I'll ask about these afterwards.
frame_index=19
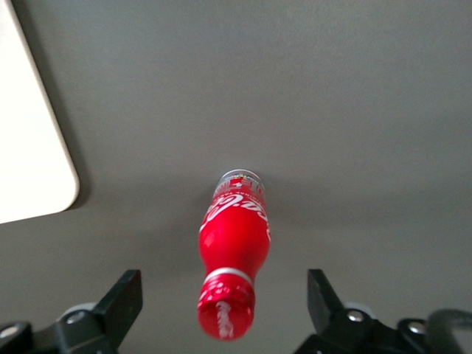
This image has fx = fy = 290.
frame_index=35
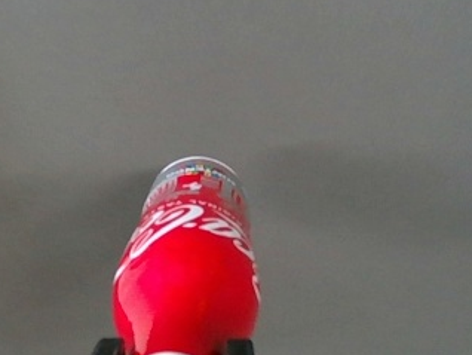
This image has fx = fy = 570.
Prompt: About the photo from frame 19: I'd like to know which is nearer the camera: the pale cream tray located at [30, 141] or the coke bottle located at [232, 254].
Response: coke bottle

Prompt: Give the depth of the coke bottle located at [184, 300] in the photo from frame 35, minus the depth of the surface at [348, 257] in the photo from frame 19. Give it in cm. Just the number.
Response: -16.4

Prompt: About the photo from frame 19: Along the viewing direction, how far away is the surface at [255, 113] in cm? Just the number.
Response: 28.2

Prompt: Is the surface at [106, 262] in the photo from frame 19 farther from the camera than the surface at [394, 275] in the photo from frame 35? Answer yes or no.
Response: No

